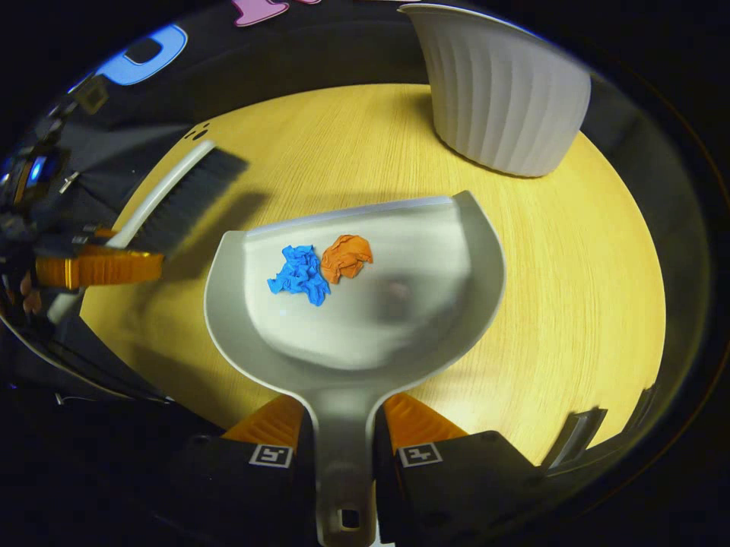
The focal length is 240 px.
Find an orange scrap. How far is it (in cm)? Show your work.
Pixel: (347, 257)
Endpoints: (323, 274), (368, 240)
Span in pixels = √((368 - 323)² + (274 - 240)²) = 56 px
Real span ≈ 4.5 cm
Distance = focal length × real span / span in pixels = 240 × 4.5 / 56 = 19.3 cm
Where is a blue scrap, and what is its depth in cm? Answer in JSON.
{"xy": [299, 275], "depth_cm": 18.5}
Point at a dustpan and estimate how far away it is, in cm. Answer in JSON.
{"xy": [356, 334], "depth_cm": 16.2}
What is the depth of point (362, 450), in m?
0.081
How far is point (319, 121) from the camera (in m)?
0.326
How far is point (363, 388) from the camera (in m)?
0.118
